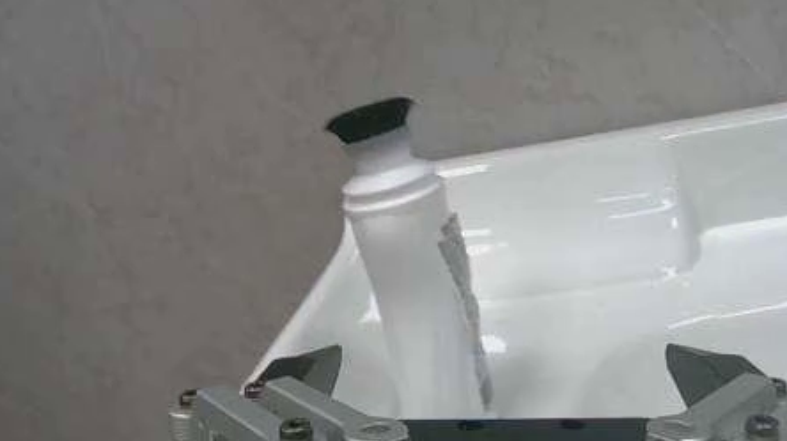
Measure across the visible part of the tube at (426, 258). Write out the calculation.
True span ≈ 3.8 cm
Opposite edges: (367, 274), (464, 248)
Span in the image = √((464 - 367)² + (274 - 248)²) = 100 px
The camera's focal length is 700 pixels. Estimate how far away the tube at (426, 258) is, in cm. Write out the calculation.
Depth = focal length × true span / span in the image = 700 × 3.8 / 100 = 26.6 cm
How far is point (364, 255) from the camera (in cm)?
26.2
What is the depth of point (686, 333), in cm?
35.1
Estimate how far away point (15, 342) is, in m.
0.558
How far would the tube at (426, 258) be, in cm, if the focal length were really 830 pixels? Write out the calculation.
Depth = focal length × true span / span in the image = 830 × 3.8 / 100 = 31.5 cm
